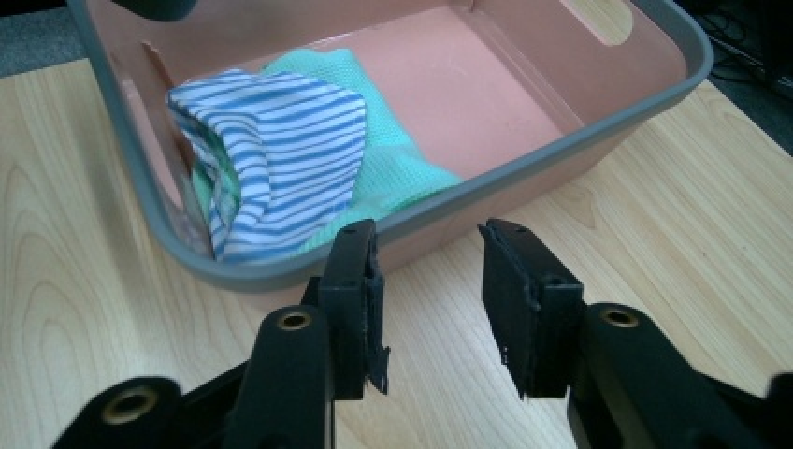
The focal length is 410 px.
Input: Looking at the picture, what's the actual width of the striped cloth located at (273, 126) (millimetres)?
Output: 87mm
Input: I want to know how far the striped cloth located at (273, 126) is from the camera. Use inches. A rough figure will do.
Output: 9in
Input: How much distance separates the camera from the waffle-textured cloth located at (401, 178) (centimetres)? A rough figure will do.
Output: 21cm
